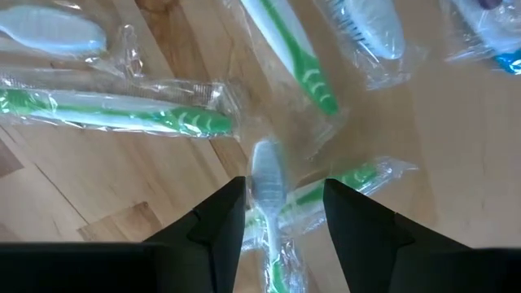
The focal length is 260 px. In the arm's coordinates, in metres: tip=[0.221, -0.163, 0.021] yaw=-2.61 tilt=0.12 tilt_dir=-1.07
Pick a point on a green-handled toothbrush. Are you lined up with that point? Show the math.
Green-handled toothbrush: pixel (273, 213)
Where the gripper would land: (284, 187)
Error right in the image ≈ -0.005 m
Error up in the image ≈ -0.014 m
Image right, in the arm's axes = (cos(yaw), sin(yaw)) = (cos(-2.61), sin(-2.61)) = (-0.862, -0.507)
Image up, in the arm's axes = (-sin(yaw), cos(yaw)) = (0.507, -0.862)
Move = error right × image right + error up × image up = -0.005 × (-0.862, -0.507) + (-0.014) × (0.507, -0.862) = (-0.003, 0.015) m
Target = tip + move = (0.221, -0.163) + (-0.003, 0.015) = (0.218, -0.148) m
Length of the move = √((-0.003)² + 0.015²) = 0.015 m
Lined up (within 0.02 m)? 0.015 < 0.02, so yes
